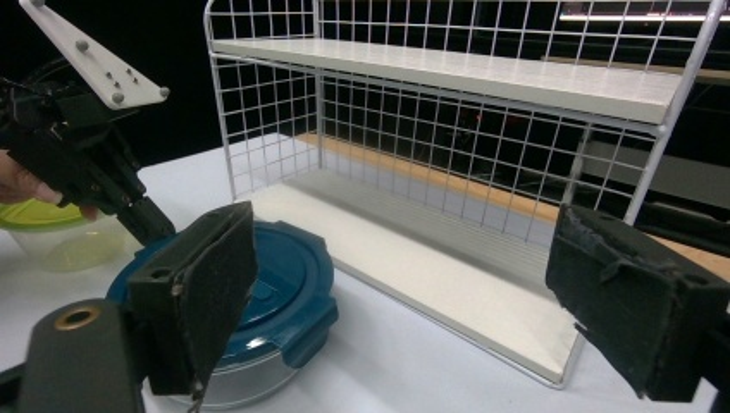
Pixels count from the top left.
Q1. Measured from the camera, is point x=352, y=276 farther than point x=655, y=252?
A1. Yes.

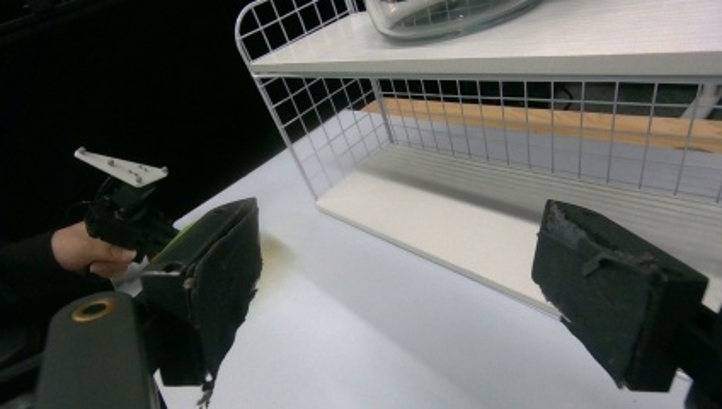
Q2. Measured from the camera, is point x=167, y=242 farther than point x=681, y=374?
A2. Yes.

